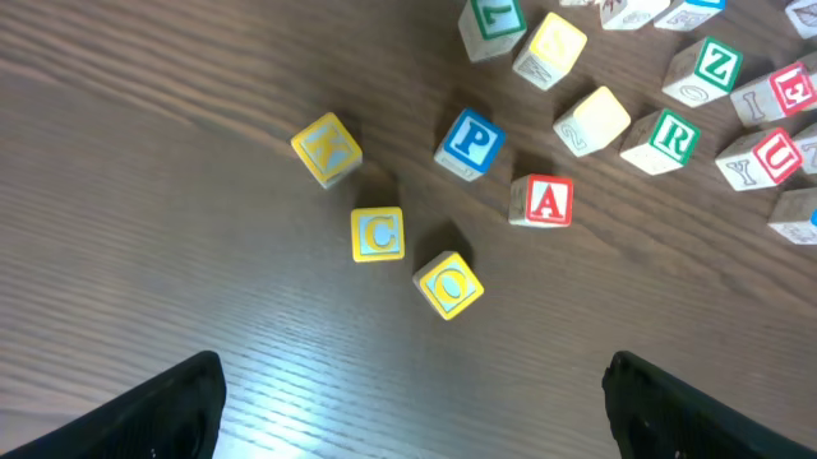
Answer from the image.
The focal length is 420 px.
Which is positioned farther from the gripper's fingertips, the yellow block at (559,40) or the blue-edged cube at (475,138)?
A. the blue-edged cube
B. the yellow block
B
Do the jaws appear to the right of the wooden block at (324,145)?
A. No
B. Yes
B
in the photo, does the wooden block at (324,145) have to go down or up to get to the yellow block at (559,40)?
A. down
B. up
B
